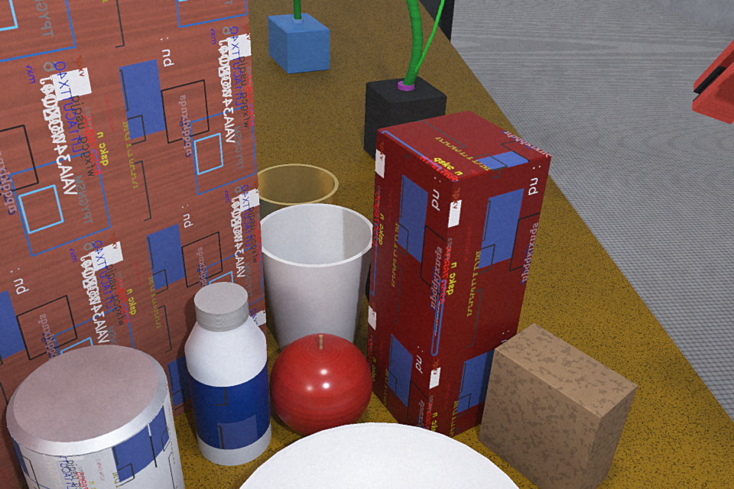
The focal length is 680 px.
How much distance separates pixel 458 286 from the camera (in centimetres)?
38.2

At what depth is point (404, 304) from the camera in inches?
16.37

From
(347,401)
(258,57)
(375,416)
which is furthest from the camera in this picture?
(258,57)

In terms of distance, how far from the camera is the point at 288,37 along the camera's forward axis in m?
1.034

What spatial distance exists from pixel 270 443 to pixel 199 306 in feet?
0.394

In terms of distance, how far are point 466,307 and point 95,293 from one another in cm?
20.8

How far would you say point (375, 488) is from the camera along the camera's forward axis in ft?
1.342

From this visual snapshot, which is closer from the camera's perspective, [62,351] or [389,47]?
[62,351]

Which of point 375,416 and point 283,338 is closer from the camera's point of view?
point 375,416

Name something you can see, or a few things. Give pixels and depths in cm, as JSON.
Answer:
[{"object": "box", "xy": [553, 411], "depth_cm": 39.3}]

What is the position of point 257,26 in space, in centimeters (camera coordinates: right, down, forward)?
(-20.7, -41.2, 129.0)

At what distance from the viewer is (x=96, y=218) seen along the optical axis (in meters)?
0.359

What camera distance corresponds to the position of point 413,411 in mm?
442

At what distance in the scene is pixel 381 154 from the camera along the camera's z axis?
395 millimetres

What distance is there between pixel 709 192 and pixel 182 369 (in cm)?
229.7

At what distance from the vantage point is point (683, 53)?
372.8cm

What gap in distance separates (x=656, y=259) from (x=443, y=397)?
1.724 metres

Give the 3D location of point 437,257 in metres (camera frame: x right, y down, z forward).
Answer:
(0.038, 0.007, 0.370)
